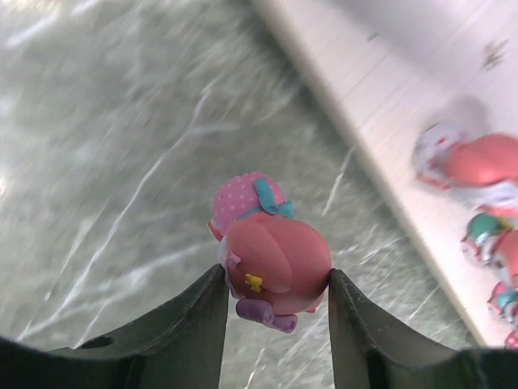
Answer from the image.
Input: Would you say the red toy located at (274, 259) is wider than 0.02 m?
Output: Yes.
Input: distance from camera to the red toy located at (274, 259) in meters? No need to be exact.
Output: It's about 0.13 m away.
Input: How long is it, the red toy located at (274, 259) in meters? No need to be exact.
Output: It's 0.07 m long.
